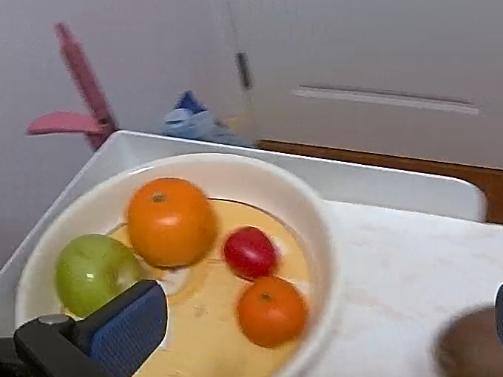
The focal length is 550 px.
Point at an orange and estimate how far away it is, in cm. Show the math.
Position in the image: (169, 214)
Opposite edges: (168, 177), (174, 267)
Size in the image = sqrt((174 - 168)**2 + (267 - 177)**2) = 90 px
Real size ~ 5.6 cm
Depth = focal length * real size / size in the image = 550 * 5.6 / 90 = 34.2 cm
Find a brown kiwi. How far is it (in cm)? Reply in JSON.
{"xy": [473, 361], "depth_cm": 25.0}
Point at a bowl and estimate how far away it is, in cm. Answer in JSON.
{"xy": [260, 184], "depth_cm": 36.8}
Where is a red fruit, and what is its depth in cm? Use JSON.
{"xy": [247, 250], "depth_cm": 32.1}
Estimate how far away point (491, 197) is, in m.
1.401
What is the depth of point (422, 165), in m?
1.511
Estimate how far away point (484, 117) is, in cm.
135.3
